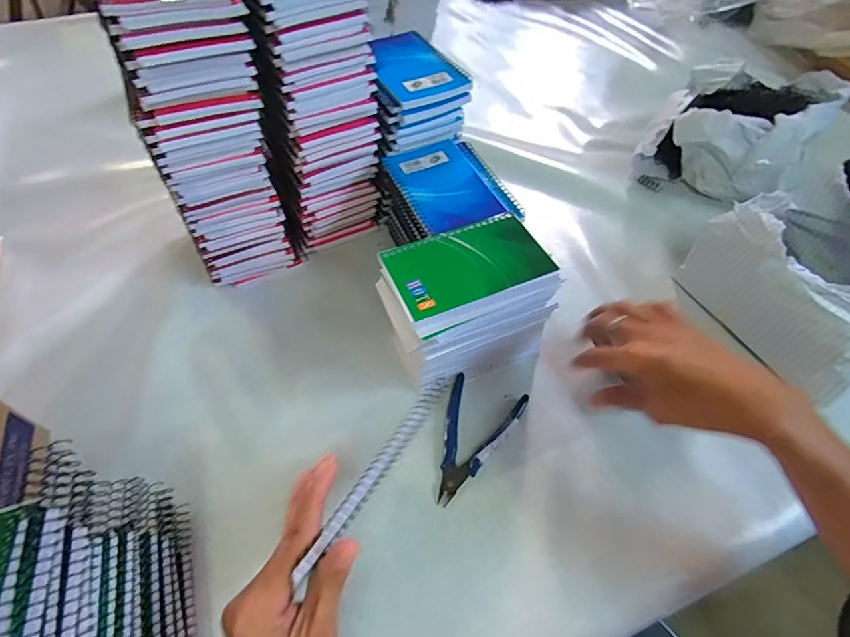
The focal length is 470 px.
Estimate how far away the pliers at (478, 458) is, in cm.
41.5
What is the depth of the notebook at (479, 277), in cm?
38.8
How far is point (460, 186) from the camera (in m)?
0.460
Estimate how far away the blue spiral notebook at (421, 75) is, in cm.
48.7
